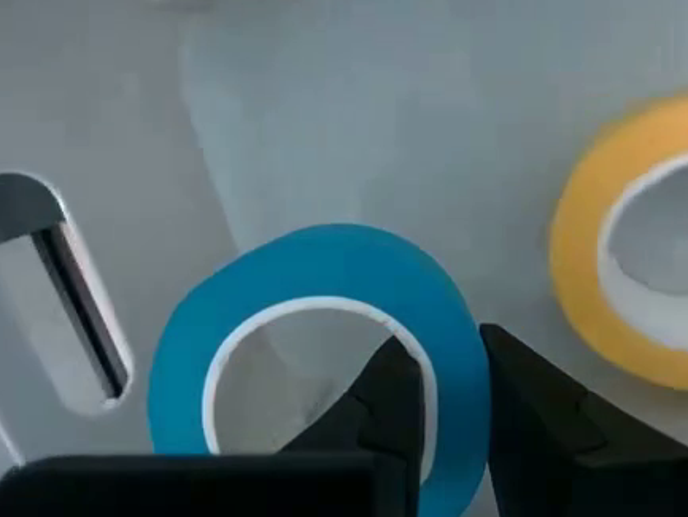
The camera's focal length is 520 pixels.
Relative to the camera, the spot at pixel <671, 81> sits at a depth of 11.0 cm.
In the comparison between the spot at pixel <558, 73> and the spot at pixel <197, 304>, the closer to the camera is the spot at pixel <197, 304>.
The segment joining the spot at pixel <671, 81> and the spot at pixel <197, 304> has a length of 11.2 cm.
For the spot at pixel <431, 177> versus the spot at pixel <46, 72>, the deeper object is the spot at pixel <46, 72>.
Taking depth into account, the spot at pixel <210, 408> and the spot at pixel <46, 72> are 15.5 cm apart.
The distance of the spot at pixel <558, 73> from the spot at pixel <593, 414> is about 8.8 cm.
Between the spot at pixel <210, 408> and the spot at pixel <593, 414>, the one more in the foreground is the spot at pixel <593, 414>.
